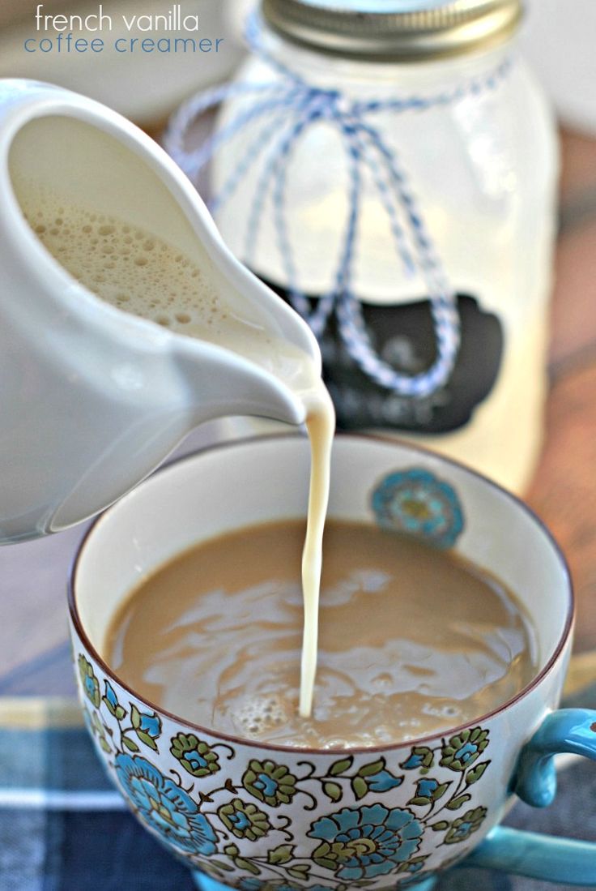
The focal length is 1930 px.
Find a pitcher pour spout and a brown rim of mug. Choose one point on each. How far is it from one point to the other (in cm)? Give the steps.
Pitcher pour spout: pixel (249, 349), depth ~ 40.1 cm
Brown rim of mug: pixel (334, 749), depth ~ 39.2 cm
Difference in the image plane ~ 8.4 cm
Depth difference = 40.1 - 39.2 = 0.9 cm
Straight-line distance = sqrt(difference in the image plane**2 + depth difference**2) = sqrt(8.4**2 + 0.9**2) = 8.4 cm
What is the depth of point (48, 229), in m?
0.41
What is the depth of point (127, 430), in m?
0.37
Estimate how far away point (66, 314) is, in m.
0.36
